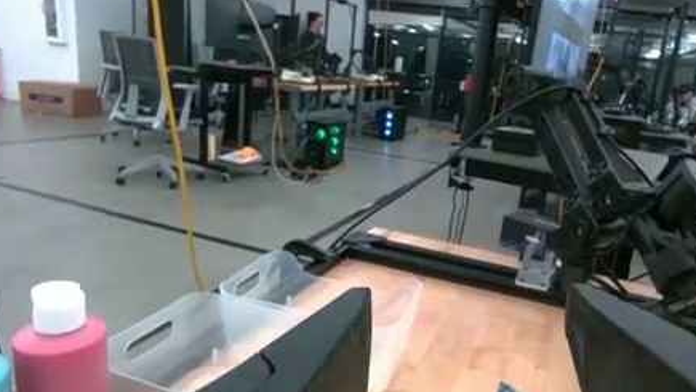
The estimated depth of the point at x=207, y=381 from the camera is 52.8 centimetres.
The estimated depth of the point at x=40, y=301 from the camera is 33.3 centimetres.
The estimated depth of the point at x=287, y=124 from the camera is 540.5 centimetres.
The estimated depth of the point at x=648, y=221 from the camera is 62.3 centimetres.
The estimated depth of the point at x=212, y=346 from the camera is 55.6 centimetres.
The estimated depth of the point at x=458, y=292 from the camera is 77.1 centimetres.
